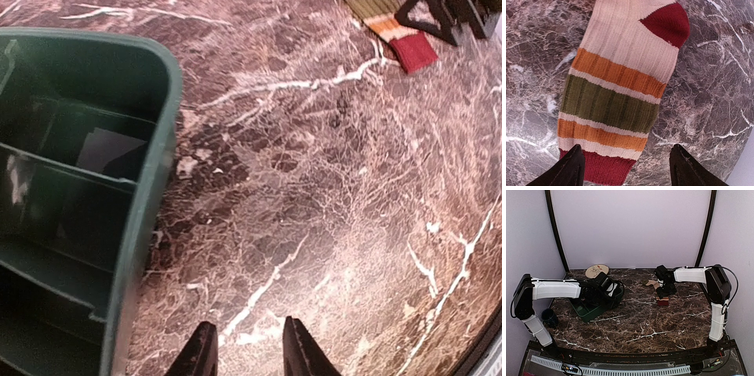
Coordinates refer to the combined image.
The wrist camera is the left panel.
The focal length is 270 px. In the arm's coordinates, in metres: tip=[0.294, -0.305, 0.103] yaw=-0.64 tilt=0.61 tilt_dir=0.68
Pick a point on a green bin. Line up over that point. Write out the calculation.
Green bin: pixel (134, 234)
Going straight down, the gripper lands at: (229, 288)
Offset right in the image ≈ -0.043 m
Offset up in the image ≈ 0.038 m
Image right, in the arm's axes = (cos(yaw), sin(yaw)) = (cos(-0.64), sin(-0.64)) = (0.802, -0.597)
Image up, in the arm's axes = (-sin(yaw), cos(yaw)) = (0.597, 0.802)
Move = offset right × image right + offset up × image up = -0.043 × (0.802, -0.597) + 0.038 × (0.597, 0.802) = (-0.012, 0.056) m
Goal = tip + move = (0.294, -0.305) + (-0.012, 0.056) = (0.282, -0.249) m
Length of the move = √((-0.012)² + 0.056²) = 0.057 m
Lined up already (within 0.02 m)? 0.057 ≥ 0.02, so no
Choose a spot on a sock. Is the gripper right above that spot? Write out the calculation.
Sock: pixel (405, 42)
Going straight down, the gripper lands at: (229, 288)
Offset right in the image ≈ 0.188 m
Offset up in the image ≈ 0.227 m
Image right, in the arm's axes = (cos(yaw), sin(yaw)) = (cos(-0.64), sin(-0.64)) = (0.802, -0.597)
Image up, in the arm's axes = (-sin(yaw), cos(yaw)) = (0.597, 0.802)
Move = offset right × image right + offset up × image up = 0.188 × (0.802, -0.597) + 0.227 × (0.597, 0.802) = (0.286, 0.070) m
Goal = tip + move = (0.294, -0.305) + (0.286, 0.070) = (0.580, -0.235) m
Length of the move = √(0.286² + 0.070²) = 0.294 m
Lined up (within 0.02 m)? 0.294 ≥ 0.02, so no
